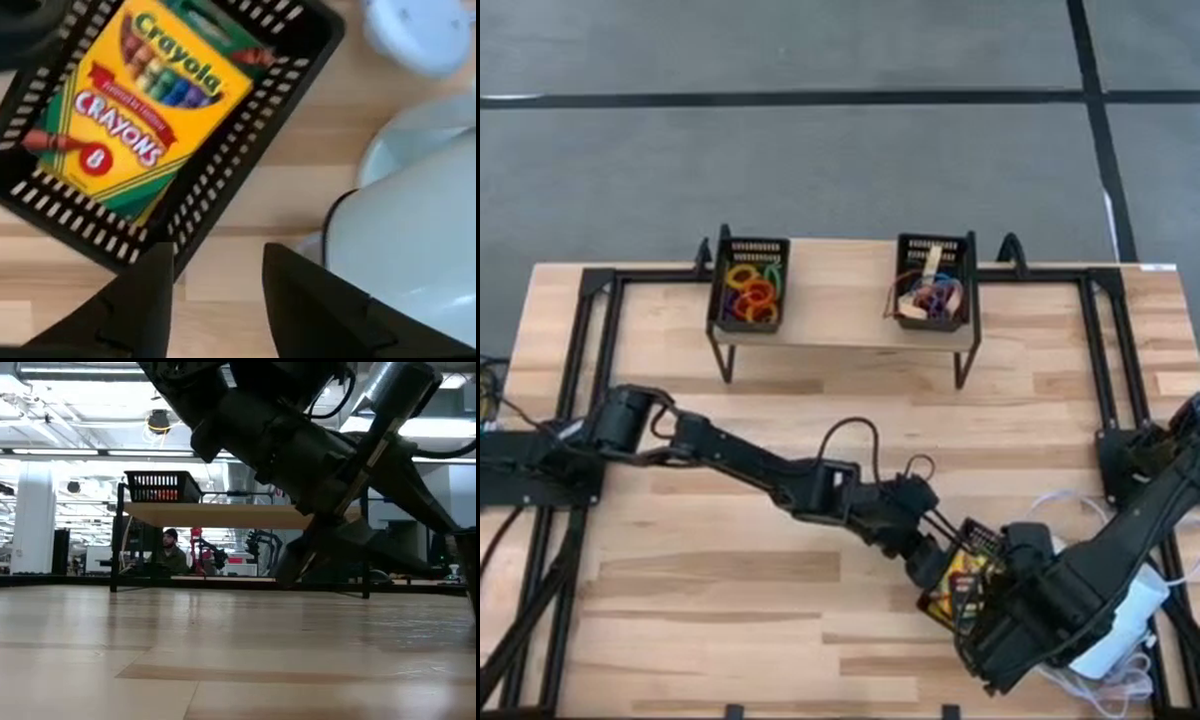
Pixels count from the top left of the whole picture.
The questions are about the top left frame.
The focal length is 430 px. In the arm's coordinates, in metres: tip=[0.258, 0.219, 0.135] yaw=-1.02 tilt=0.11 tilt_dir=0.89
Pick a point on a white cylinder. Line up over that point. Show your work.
White cylinder: pixel (406, 7)
Where the gripper would land: (207, 170)
Offset right in the picture ≈ 0.092 m
Offset up in the picture ≈ 0.076 m
Picture right, in the arm's axes = (cos(yaw), sin(yaw)) = (cos(-1.02), sin(-1.02)) = (0.523, -0.852)
Picture up, in the arm's axes = (-sin(yaw), cos(yaw)) = (0.852, 0.523)
Move = offset right * picture right + offset up * picture up = 0.092 * (0.523, -0.852) + 0.076 * (0.852, 0.523) = (0.113, -0.039) m
Goal = tip + move = (0.258, 0.219) + (0.113, -0.039) = (0.371, 0.180) m
Distance to move = sqrt(0.113^2 + (-0.039)^2) = 0.120 m
Already lined up (within 0.02 m)? 0.120 >= 0.02, so no
